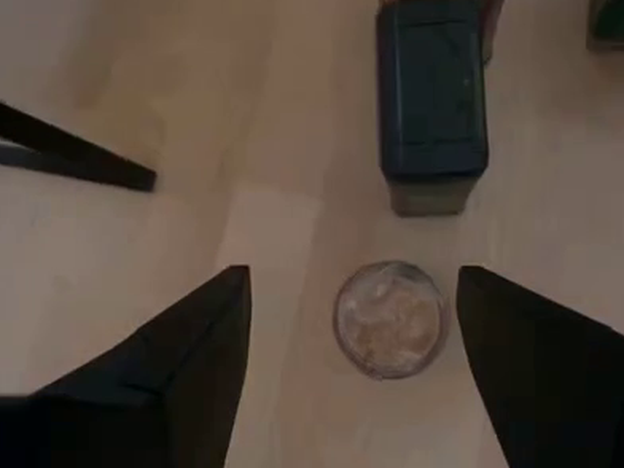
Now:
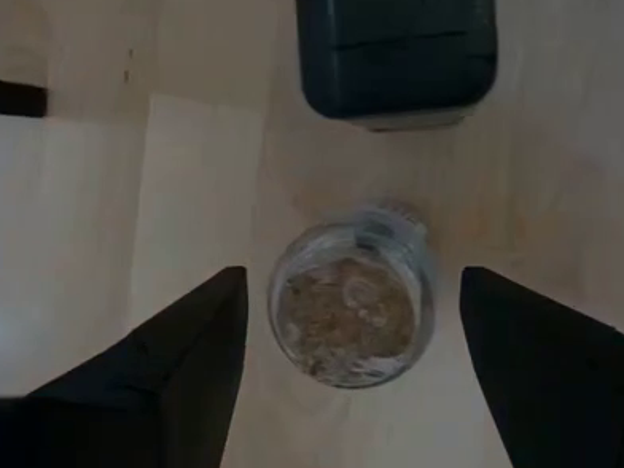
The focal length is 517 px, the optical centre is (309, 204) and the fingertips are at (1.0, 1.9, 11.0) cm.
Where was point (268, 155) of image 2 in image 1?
[321, 233]
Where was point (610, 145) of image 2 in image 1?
[563, 235]
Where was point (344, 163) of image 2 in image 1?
[377, 241]
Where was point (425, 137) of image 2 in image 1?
[436, 225]
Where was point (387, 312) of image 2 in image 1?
[420, 314]
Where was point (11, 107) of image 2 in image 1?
[135, 181]
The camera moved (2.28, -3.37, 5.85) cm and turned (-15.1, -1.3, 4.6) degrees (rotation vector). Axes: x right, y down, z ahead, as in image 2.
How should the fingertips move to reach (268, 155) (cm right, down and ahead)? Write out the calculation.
Match in image 1: (321, 233)
Lens distortion: small
Without the rotation = (321, 233) rotated by (15.1, 1.3, -4.6) degrees = (330, 94)
Shift in x = 330 - 268 = 62 px
Pixels from centre = 330 - 309 = 21 px
Depth = (focal length * move right - pixels from centre * move ahead) / shift = (517 * 2.28 - 21 * 5.85) / 62 = (1178.76 - 122.85) / 62 = 1055.91 / 62 = 17.0 cm
Right of the camera = (x - centre x) * depth / focal length = (268 - 309) * 17.0 / 517 = -1.3 cm
Down from the camera = (y - centre y) * depth / focal length = (155 - 204) * 17.0 / 517 = -1.6 cm
From the fingertips = (right, down, depth) - fingertips = (-1.3, -1.6, 17.0) - (1.0, 1.9, 11.0) = (-2.3, -3.5, 6.0) cm
Between the fingers? no
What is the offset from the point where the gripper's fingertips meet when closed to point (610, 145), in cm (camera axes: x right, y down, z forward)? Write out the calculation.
Match in image 1: (563, 235)
Lens distortion: small
Without the rotation = (563, 235) rotated by (15.1, 1.3, -4.6) degrees = (580, 75)
Shift in y = 75 - 145 = -70 px
Pixels from centre = 75 - 204 = -129 px
Depth = (focal length * move down - pixels from centre * move ahead) / shift = (517 * (-3.37) - (-129) * 5.85) / (-70) = (-1742.29 - (-754.65)) / (-70) = -987.64 / (-70) = 14.1 cm
Right of the camera = (x - centre x) * depth / focal length = (610 - 309) * 14.1 / 517 = 8.2 cm
Down from the camera = (y - centre y) * depth / focal length = (145 - 204) * 14.1 / 517 = -1.6 cm
From the fingertips = (right, down, depth) - fingertips = (8.2, -1.6, 14.1) - (1.0, 1.9, 11.0) = (7.2, -3.5, 3.1) cm
Between the fingers? no
